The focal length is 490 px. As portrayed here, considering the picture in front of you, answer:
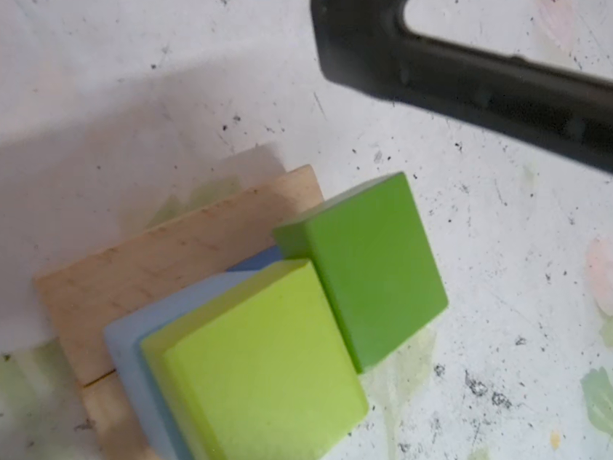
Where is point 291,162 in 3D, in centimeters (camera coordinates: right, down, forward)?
(-0.4, -2.0, 15.8)

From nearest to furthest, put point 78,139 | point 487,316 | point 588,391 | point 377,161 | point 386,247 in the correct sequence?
point 386,247 → point 78,139 → point 377,161 → point 487,316 → point 588,391

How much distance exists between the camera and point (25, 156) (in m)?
0.122

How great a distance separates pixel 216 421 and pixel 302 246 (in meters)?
0.032

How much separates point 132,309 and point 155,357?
0.138 feet

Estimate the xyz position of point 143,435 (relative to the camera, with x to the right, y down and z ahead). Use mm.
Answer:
(-37, 44, 115)

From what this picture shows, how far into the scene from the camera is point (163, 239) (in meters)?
0.122

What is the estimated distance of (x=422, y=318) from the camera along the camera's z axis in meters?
0.102

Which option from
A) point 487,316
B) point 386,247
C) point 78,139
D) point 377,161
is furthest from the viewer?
point 487,316

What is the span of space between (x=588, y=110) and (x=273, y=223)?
0.086m

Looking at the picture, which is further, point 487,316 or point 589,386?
point 589,386

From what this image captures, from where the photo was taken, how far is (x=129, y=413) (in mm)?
114

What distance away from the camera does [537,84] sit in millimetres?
75

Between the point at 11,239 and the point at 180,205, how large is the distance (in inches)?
1.55

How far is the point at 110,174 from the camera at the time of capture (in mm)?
131

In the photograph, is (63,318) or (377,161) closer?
(63,318)

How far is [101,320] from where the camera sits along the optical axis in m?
0.113

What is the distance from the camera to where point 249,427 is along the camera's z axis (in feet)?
0.264

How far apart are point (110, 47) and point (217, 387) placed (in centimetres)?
9.5

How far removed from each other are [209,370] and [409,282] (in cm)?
4.4

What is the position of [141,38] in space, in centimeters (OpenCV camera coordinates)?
(-4.4, -4.8, 13.8)

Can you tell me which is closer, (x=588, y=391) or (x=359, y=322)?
(x=359, y=322)

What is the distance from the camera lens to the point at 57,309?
0.358 feet
